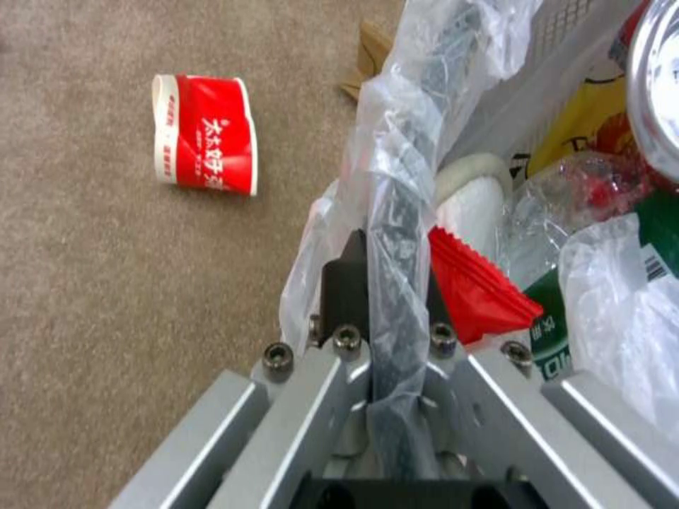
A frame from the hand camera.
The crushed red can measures 10 centimetres across.
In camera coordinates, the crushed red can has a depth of 37 centimetres.
